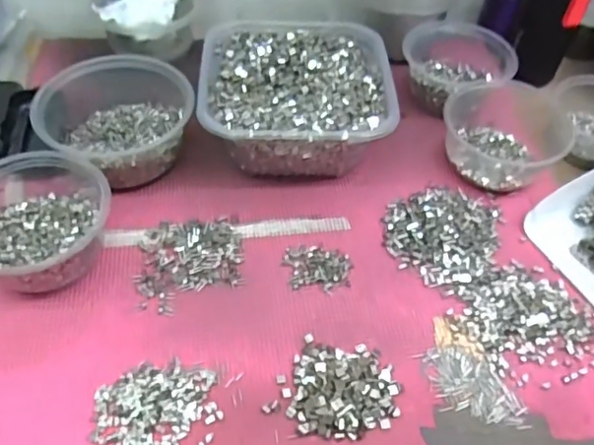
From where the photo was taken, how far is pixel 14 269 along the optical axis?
0.38 meters

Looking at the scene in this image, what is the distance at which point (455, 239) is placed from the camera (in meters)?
0.46

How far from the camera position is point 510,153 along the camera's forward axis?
0.53 metres

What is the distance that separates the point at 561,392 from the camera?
1.290ft

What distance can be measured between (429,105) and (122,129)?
0.31 m

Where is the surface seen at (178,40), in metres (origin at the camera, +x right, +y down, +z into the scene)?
(-0.128, -0.197, 0.601)

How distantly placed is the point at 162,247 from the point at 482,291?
0.856 feet

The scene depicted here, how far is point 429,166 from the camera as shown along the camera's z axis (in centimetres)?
53.2

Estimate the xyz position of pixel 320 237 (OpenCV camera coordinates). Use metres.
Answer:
(0.020, 0.013, 0.474)

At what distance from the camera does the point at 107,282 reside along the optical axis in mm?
433

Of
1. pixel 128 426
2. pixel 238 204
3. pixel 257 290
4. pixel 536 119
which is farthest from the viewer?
pixel 536 119

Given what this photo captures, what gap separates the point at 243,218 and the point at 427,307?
17.1cm

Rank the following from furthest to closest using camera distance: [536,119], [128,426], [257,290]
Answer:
[536,119], [257,290], [128,426]

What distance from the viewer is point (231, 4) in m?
0.60

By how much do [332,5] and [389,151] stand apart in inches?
7.09

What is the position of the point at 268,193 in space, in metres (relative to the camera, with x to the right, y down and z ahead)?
(-0.026, -0.026, 0.502)

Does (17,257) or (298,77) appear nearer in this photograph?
(17,257)

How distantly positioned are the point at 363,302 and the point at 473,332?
0.278 ft

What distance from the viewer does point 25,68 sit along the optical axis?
610 mm

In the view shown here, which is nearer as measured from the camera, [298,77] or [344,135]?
[344,135]

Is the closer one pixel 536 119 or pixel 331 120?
pixel 331 120

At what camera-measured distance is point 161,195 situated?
49.3 centimetres

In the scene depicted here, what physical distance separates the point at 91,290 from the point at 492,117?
0.43 meters
